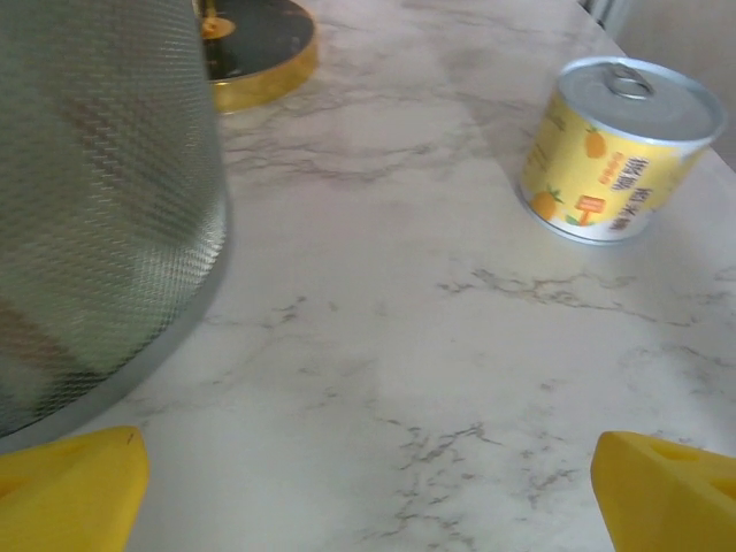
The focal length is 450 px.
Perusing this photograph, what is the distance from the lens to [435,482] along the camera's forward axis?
0.519 ft

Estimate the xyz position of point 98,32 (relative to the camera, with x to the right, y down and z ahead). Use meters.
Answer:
(-0.067, -0.061, 0.112)

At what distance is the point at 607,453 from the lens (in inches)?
3.54

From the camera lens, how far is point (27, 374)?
0.453 ft

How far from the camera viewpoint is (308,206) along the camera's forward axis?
243 millimetres

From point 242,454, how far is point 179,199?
0.096m

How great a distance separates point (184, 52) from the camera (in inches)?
5.81

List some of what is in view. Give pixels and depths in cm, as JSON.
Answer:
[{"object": "bin wall", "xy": [104, 207], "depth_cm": 13.6}, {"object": "small yellow can", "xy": [615, 150], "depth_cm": 19.4}]

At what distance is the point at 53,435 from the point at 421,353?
139 mm

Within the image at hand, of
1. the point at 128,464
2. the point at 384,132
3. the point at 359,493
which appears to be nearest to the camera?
the point at 128,464

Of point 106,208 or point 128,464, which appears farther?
point 106,208

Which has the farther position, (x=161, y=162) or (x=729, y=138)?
(x=729, y=138)

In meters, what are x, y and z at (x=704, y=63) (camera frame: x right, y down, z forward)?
(0.275, -0.177, 0.367)

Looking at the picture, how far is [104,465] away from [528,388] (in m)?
0.153

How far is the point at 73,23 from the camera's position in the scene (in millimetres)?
105

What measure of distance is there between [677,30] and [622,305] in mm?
330

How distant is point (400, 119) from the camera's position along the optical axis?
0.297 metres

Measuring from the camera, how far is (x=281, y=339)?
0.191 m
